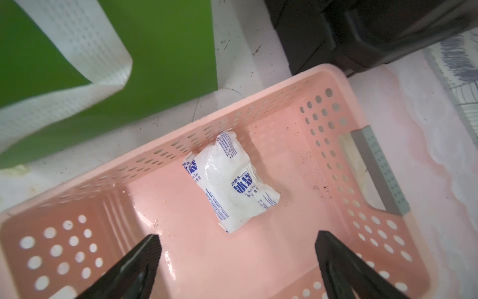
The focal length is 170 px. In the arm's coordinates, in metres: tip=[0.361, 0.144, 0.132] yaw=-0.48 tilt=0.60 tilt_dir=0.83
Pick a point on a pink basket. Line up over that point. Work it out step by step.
Pink basket: pixel (67, 234)
Spot straight below the gripper: (223, 206)
Offset right in the picture: about -0.143 m
Offset up in the picture: about -0.018 m
Picture right, in the arm's axes = (cos(yaw), sin(yaw)) = (cos(-0.48), sin(-0.48)) = (0.887, -0.462)
Picture up, in the arm's axes = (-sin(yaw), cos(yaw)) = (0.462, 0.887)
Move = offset right * picture right + offset up * picture up = -0.143 * (0.887, -0.462) + (-0.018) * (0.462, 0.887) = (-0.135, 0.050) m
Target = tip + move = (0.361, 0.144) + (-0.135, 0.050) = (0.226, 0.194) m
Length of the move = sqrt((-0.135)^2 + 0.050^2) = 0.144 m
Lined up to begin with (within 0.02 m)? 0.144 >= 0.02, so no
